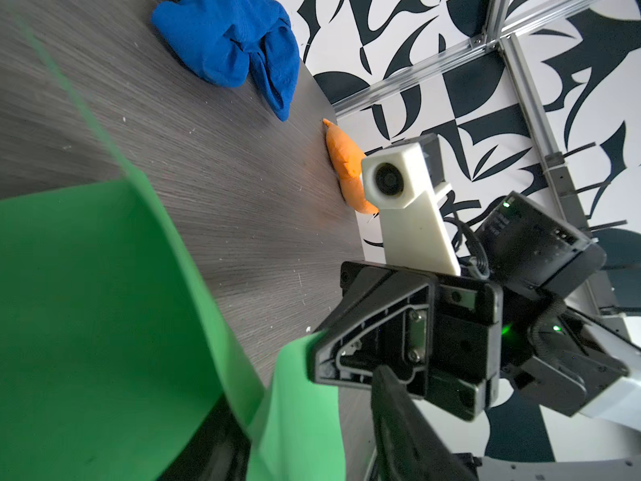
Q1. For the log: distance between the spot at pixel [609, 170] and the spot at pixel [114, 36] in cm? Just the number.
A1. 86.3

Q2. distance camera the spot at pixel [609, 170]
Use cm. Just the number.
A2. 59.0

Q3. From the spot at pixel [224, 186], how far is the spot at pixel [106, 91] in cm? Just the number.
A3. 10.4

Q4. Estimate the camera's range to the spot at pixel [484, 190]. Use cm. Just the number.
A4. 67.8

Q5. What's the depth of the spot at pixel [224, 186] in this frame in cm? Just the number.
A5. 24.4

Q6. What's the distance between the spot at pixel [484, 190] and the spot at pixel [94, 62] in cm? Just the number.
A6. 75.4

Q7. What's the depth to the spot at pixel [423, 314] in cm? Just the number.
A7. 15.3

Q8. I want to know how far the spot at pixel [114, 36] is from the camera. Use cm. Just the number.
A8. 17.0

